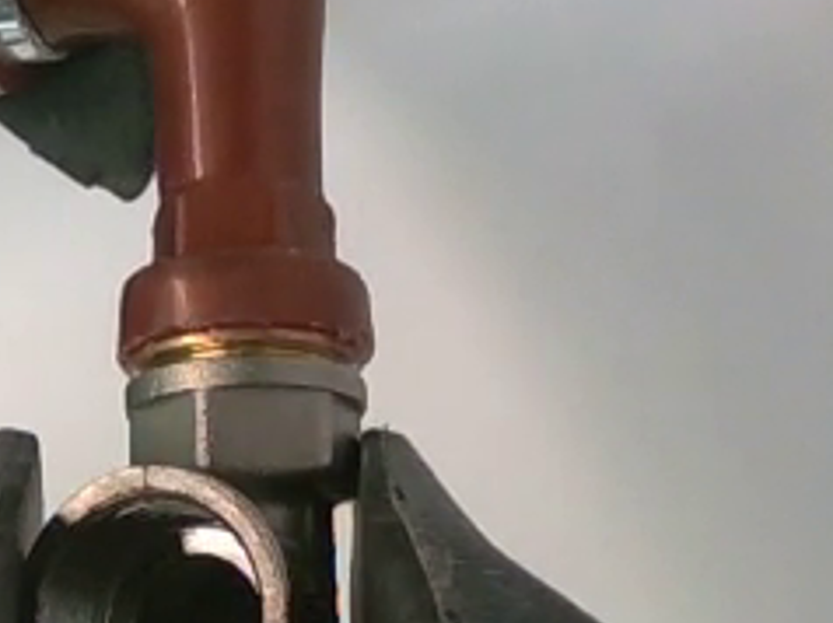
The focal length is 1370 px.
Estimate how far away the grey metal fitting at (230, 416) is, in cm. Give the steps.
Actual span ≈ 2.5 cm
Endpoints: (127, 416), (362, 416)
Span in the image = 362 - 127 = 235 px
Distance from the camera = focal length × actual span / span in the image = 1370 × 2.5 / 235 = 14.6 cm
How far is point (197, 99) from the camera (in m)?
0.150
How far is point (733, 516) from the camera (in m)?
0.307
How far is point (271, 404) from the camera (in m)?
0.138
